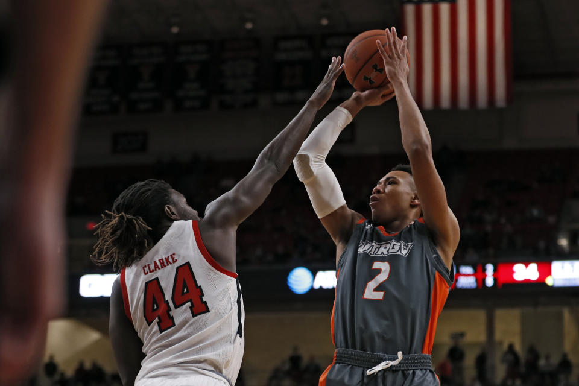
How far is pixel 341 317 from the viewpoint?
357cm

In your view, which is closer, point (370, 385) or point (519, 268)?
point (370, 385)

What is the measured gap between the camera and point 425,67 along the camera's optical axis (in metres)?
13.9

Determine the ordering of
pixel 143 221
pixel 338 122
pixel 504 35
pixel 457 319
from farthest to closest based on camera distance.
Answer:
1. pixel 457 319
2. pixel 504 35
3. pixel 338 122
4. pixel 143 221

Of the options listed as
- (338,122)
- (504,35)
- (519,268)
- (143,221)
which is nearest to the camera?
(143,221)

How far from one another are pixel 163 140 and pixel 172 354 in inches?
843

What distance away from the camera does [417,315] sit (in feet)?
11.3

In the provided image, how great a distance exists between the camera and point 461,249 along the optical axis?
1777cm

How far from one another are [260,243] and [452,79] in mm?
8112

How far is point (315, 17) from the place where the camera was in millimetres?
20734

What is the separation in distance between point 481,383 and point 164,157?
40.7 ft

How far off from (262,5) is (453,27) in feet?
25.4

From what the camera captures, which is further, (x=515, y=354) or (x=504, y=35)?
(x=515, y=354)

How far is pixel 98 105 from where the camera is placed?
20688 mm

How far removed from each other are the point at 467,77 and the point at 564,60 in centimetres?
914

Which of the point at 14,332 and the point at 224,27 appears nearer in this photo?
the point at 14,332

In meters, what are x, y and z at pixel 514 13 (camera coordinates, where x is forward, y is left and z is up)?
(19.56, -5.84, 4.66)

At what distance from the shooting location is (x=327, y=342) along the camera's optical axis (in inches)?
858

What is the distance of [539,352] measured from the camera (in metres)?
19.2

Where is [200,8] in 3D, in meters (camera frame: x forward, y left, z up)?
(20.52, 2.42, 5.04)

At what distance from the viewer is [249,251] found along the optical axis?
65.9ft

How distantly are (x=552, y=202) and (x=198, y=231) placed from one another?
18958 mm

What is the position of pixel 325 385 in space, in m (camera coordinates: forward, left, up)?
(3.45, -0.17, -0.88)
